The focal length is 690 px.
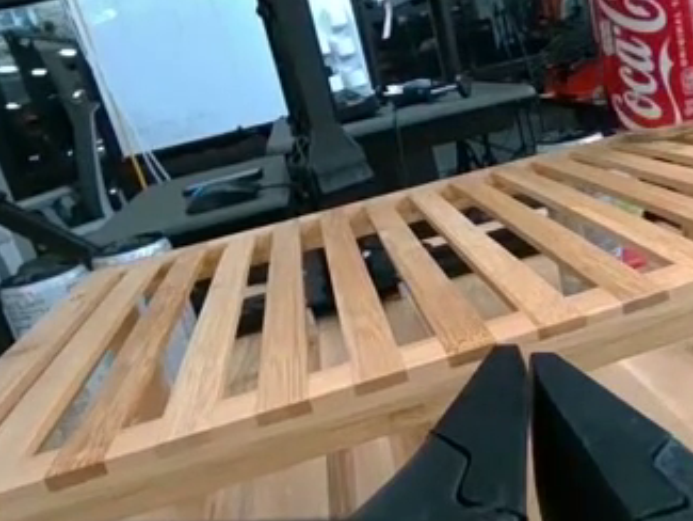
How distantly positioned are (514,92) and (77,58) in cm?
298.6

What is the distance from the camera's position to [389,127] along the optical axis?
1185 mm

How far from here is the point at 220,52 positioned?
139.97 inches

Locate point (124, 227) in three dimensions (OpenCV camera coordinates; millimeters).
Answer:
(-370, -58, 1279)

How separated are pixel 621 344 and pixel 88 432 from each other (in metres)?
0.14

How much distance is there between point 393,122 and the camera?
1207 mm

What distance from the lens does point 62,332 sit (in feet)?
0.88

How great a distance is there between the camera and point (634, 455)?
6.6 centimetres

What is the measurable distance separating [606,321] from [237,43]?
3584 millimetres

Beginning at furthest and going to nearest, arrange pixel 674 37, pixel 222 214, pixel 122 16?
pixel 122 16 → pixel 222 214 → pixel 674 37

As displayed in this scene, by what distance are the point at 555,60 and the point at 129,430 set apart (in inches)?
124.78

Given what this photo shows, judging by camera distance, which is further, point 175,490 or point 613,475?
point 175,490

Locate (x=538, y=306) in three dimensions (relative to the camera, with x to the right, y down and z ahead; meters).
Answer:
(0.054, 0.013, 0.188)

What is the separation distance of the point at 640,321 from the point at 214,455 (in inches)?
4.56

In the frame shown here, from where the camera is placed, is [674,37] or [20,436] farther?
[674,37]

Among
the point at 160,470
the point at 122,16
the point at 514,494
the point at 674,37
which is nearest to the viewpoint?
the point at 514,494

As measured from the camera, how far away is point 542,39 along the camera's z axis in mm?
3327

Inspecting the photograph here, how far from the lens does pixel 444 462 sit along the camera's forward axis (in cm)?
6.8

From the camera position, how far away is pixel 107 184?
3.64 m

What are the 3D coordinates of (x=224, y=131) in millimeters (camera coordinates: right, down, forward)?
(-584, -651, 3636)

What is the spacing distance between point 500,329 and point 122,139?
3.67 m

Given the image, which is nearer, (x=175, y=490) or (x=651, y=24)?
(x=175, y=490)

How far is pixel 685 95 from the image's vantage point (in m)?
0.36
